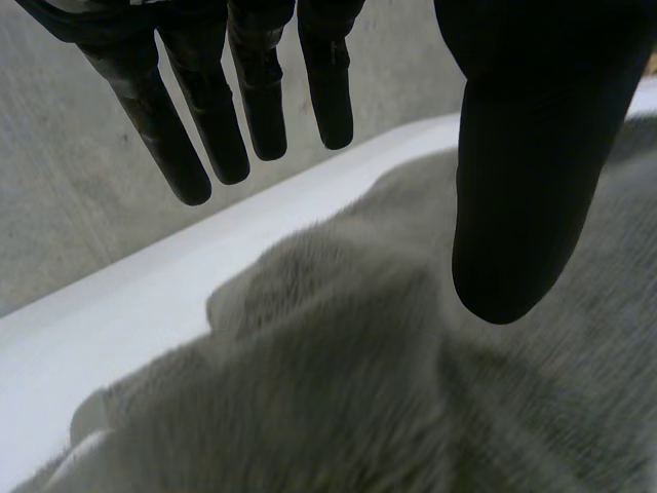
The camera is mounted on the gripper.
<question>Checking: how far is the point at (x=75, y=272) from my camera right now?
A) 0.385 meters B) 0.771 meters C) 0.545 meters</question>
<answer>C)</answer>
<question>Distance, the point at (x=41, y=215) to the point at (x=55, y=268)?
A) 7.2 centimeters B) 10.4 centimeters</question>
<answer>A)</answer>
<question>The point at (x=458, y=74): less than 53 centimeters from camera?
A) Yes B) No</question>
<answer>B)</answer>
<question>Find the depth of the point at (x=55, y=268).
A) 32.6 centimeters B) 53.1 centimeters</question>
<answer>B)</answer>
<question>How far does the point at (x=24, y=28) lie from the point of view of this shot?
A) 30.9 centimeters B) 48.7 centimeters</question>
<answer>B)</answer>
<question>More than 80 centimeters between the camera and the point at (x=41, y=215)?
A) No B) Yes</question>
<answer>A)</answer>
